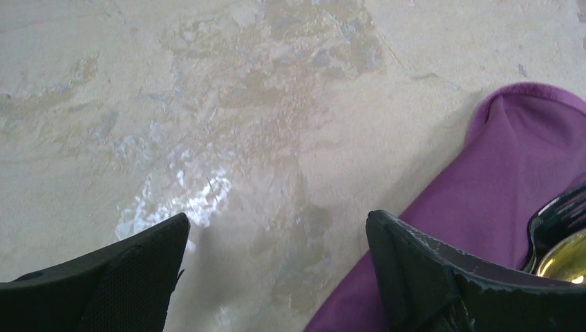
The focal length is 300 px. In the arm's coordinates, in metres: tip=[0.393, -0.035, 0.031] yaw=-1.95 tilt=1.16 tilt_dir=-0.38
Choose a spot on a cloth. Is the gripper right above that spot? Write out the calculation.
Cloth: pixel (520, 162)
Spot straight below the gripper: (282, 224)
Gap right in the image ≈ 0.125 m
Gap up in the image ≈ 0.029 m
Image right, in the arm's axes = (cos(yaw), sin(yaw)) = (cos(-1.95), sin(-1.95)) = (-0.370, -0.929)
Image up, in the arm's axes = (-sin(yaw), cos(yaw)) = (0.929, -0.370)
Move = gap right × image right + gap up × image up = 0.125 × (-0.370, -0.929) + 0.029 × (0.929, -0.370) = (-0.019, -0.127) m
New position = tip + move = (0.393, -0.035) + (-0.019, -0.127) = (0.374, -0.162) m
Distance to move = √((-0.019)² + (-0.127)²) = 0.128 m
Lined up (within 0.02 m)? 0.128 ≥ 0.02, so no
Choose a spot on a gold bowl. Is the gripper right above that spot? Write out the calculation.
Gold bowl: pixel (562, 264)
Spot straight below the gripper: (282, 224)
Gap right in the image ≈ 0.143 m
Gap up in the image ≈ -0.022 m
Image right, in the arm's axes = (cos(yaw), sin(yaw)) = (cos(-1.95), sin(-1.95)) = (-0.370, -0.929)
Image up, in the arm's axes = (-sin(yaw), cos(yaw)) = (0.929, -0.370)
Move = gap right × image right + gap up × image up = 0.143 × (-0.370, -0.929) + (-0.022) × (0.929, -0.370) = (-0.073, -0.125) m
New position = tip + move = (0.393, -0.035) + (-0.073, -0.125) = (0.320, -0.160) m
Distance to move = √((-0.073)² + (-0.125)²) = 0.145 m
Lined up (within 0.02 m)? 0.145 ≥ 0.02, so no
